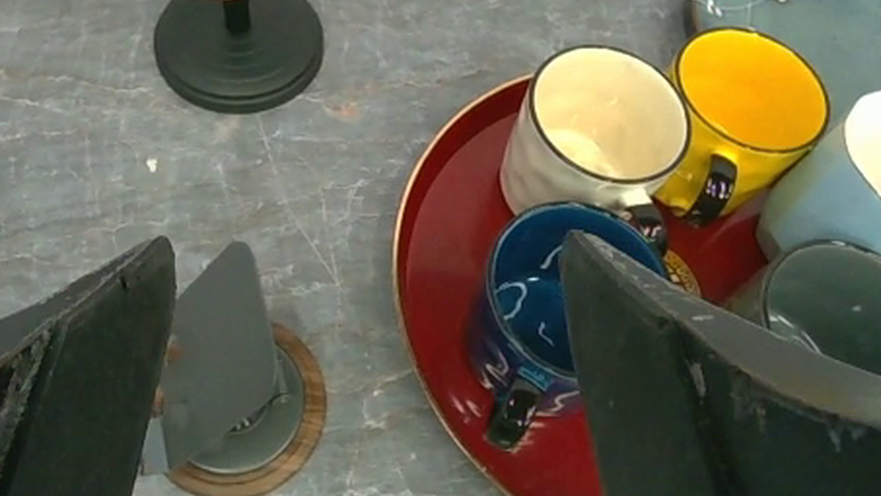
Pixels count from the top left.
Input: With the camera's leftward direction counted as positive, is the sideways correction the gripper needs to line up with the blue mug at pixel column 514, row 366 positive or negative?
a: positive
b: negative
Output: b
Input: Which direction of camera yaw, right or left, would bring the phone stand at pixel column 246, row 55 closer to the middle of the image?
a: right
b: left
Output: b
